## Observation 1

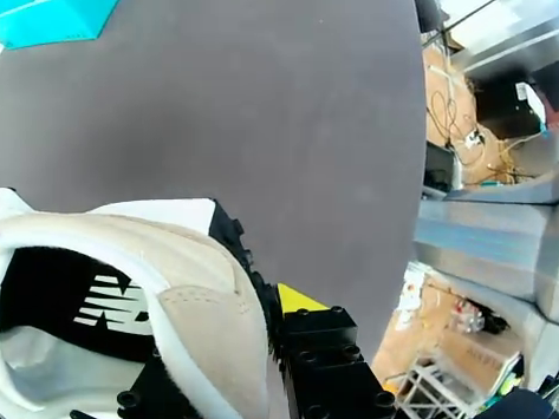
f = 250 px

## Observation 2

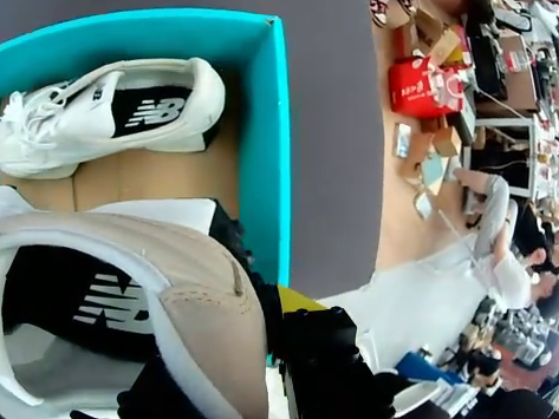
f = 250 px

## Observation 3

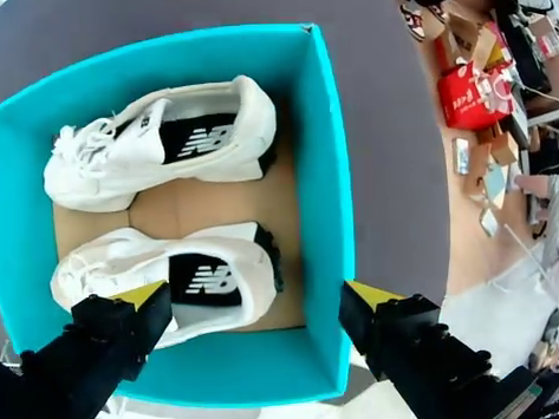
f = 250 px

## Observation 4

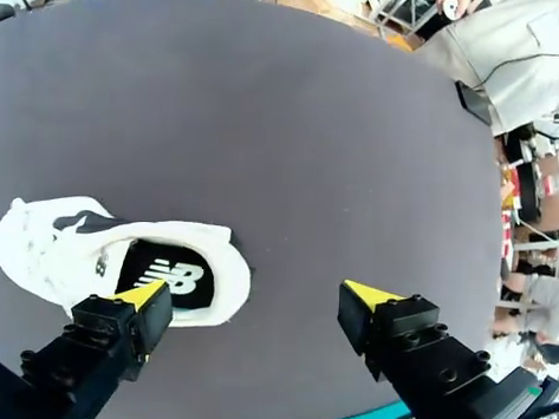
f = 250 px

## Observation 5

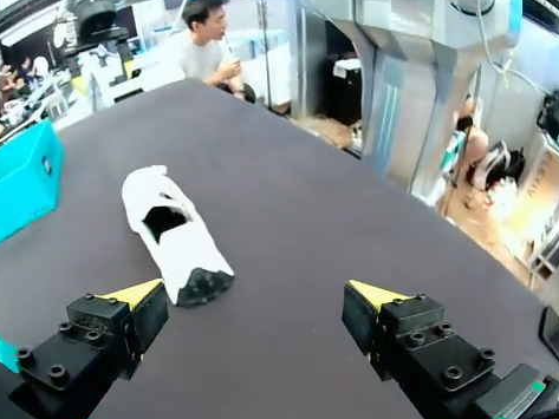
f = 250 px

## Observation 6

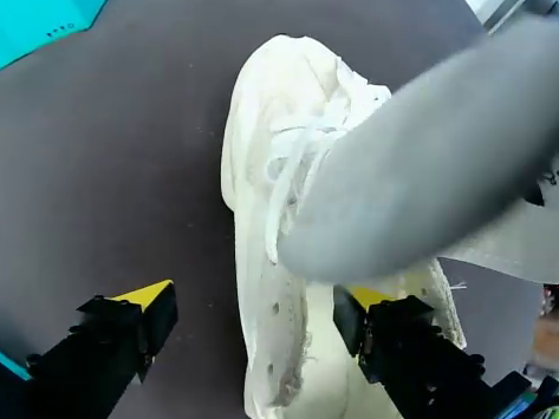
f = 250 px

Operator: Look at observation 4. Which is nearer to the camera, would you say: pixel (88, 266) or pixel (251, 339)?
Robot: pixel (88, 266)
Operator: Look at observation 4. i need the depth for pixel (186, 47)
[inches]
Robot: 10.2 in
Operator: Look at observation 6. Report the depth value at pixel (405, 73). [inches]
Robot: 8.0 in
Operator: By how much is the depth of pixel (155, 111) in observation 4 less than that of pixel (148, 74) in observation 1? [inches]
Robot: 2.4 in
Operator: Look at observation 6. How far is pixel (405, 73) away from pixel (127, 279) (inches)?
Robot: 12.2 in
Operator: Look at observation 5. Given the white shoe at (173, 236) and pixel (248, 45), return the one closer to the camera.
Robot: the white shoe at (173, 236)
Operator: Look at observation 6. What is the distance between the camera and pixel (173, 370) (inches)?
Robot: 5.9 in
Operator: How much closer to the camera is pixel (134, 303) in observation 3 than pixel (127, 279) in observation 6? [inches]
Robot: 3.1 in
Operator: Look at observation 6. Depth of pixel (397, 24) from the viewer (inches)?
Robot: 8.5 in
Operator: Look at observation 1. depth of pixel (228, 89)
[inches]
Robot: 13.2 in
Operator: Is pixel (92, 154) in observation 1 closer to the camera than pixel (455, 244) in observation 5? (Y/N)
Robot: Y
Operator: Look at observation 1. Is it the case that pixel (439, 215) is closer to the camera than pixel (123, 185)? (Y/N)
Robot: N
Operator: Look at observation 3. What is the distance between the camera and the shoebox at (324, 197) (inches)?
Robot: 7.5 in
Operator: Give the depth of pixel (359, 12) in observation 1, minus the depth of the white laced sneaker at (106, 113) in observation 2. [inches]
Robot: 9.2 in
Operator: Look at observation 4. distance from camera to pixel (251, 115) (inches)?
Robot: 10.8 in
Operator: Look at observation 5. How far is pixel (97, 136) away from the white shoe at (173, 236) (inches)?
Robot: 27.6 in
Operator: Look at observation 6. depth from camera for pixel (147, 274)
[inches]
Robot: 6.1 in
